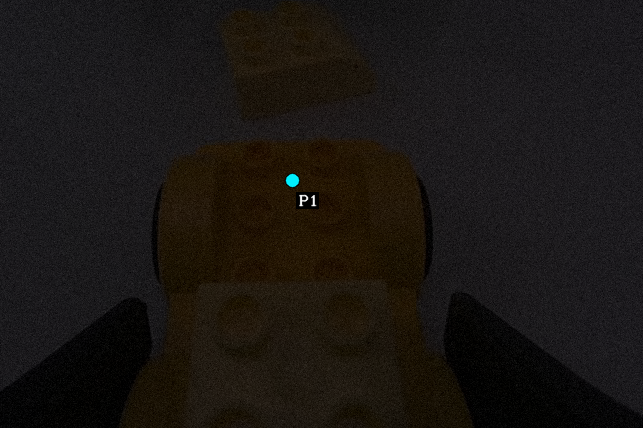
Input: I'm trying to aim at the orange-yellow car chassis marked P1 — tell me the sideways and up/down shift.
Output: left 0.0 in; up 0.7 in
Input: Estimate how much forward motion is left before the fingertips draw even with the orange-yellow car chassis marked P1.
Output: around 1.1 in
